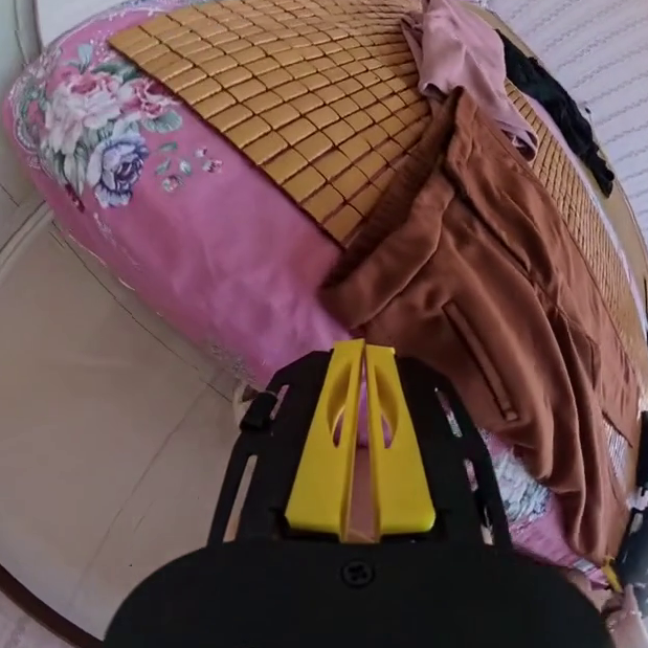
Query: Determine whether point [504, 244] is located at a distance greater than 69 centimeters from the camera.
Result: no
Query: What is the depth value of point [197, 186], in cm? Round it. Tell me briefly.
Result: About 24 centimeters.
Query: Which is nearer to us in this shot, point [311, 248] or point [359, 94]? Tell me briefly.
Result: The closer one is point [311, 248].
Query: What's the camera's distance to point [181, 210], in cm? Round it. Tell me briefly.
Result: It's about 24 centimeters away.
Query: Depth of point [509, 337] from the viewer, in cm? Round it. Tell me briefly.
Result: Estimated at 28 centimeters.
Query: Can you tell how far point [501, 170] is from the camera, in cm? Round it. Tell me briefly.
Result: About 39 centimeters from the camera.
